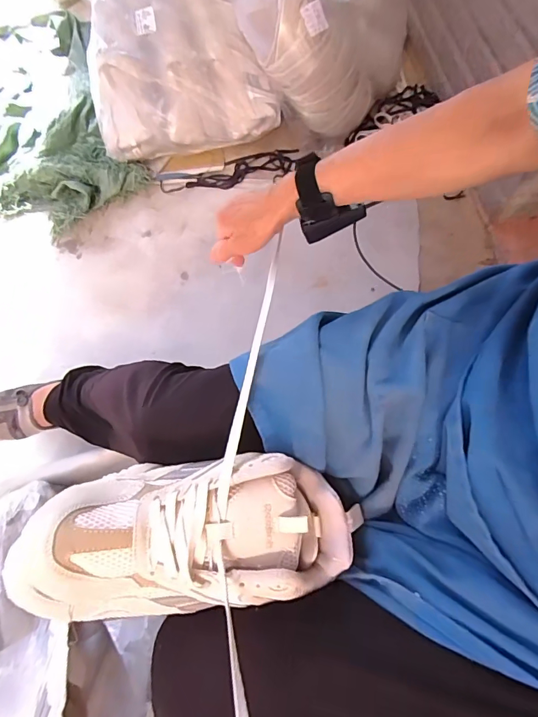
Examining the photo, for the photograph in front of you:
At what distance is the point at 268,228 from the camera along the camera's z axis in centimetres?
42.3

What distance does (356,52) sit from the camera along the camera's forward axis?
87.4cm

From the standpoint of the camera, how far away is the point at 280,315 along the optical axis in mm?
863

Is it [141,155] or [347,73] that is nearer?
[347,73]

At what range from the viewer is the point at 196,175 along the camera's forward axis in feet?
3.26

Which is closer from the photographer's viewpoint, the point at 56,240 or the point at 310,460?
the point at 310,460

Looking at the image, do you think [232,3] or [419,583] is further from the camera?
[232,3]

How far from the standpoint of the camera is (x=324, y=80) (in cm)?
83.8

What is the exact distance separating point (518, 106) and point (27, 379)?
889 millimetres

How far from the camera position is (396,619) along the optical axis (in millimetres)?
318

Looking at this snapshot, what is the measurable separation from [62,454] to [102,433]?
0.444ft

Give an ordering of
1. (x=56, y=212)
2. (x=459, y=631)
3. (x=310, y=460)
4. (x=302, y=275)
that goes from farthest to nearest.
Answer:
(x=56, y=212), (x=302, y=275), (x=310, y=460), (x=459, y=631)

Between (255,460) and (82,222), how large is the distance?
82.0 centimetres

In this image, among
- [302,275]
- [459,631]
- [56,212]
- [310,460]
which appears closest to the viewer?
[459,631]

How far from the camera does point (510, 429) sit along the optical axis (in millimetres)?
290

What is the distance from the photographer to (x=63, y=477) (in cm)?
68.1

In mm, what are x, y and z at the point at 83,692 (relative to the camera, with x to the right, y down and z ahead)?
(-184, 327, 445)

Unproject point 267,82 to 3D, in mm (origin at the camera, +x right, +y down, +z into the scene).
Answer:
(-3, -629, 920)

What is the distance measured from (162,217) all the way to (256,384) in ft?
2.37

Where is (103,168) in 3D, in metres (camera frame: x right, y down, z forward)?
(-0.378, -0.436, 0.940)

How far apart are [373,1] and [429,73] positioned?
230 mm

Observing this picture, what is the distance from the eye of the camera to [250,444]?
1.206 ft

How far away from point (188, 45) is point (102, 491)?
95.9 centimetres
